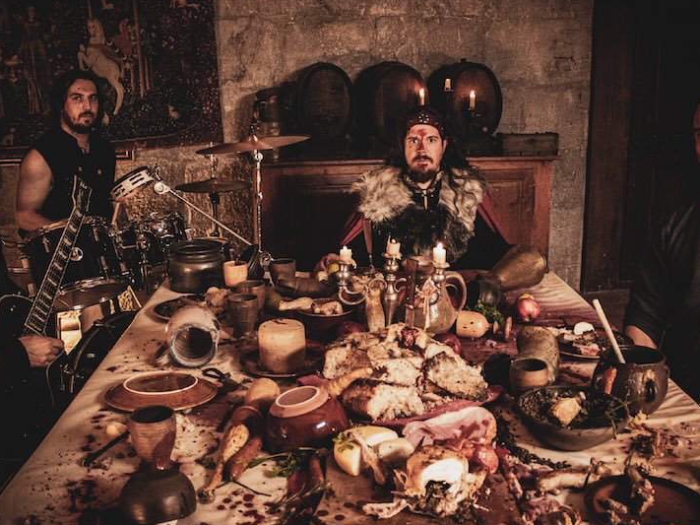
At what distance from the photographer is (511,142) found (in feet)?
18.9

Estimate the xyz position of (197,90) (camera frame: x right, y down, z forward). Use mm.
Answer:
(-1377, -1553, 5900)

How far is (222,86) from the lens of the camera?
5920 mm

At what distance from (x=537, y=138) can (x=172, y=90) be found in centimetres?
328

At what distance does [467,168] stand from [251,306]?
2143 mm

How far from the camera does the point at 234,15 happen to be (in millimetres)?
5807

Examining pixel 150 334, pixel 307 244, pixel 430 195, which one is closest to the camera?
pixel 150 334

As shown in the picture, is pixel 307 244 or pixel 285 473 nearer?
pixel 285 473

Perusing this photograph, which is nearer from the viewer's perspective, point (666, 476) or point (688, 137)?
point (666, 476)

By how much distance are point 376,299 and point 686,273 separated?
1.57 m

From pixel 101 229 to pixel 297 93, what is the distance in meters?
2.20

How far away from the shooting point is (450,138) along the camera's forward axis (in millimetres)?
4317

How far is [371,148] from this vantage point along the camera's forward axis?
19.8 feet

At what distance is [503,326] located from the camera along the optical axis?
2.68m

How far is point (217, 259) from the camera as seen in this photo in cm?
339

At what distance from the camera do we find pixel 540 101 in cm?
631

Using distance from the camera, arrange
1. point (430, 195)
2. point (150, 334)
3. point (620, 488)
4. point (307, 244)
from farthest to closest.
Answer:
1. point (307, 244)
2. point (430, 195)
3. point (150, 334)
4. point (620, 488)

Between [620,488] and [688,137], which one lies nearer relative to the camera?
[620,488]

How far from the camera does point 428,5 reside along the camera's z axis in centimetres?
600

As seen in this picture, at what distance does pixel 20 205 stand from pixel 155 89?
75.2 inches

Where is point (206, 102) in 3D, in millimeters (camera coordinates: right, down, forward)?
(-1304, -1445, 5929)

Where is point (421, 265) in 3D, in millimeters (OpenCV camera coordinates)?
(274, 12, 2476)

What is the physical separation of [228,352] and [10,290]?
1161 millimetres
